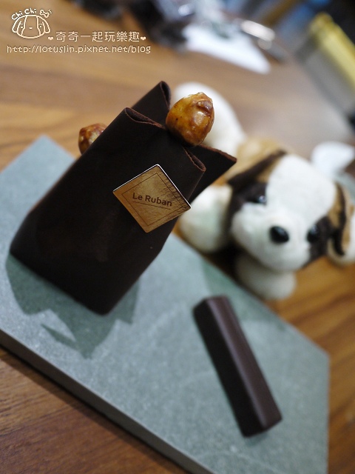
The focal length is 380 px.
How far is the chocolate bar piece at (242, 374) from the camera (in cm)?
20.6
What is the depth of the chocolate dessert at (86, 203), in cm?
16.4
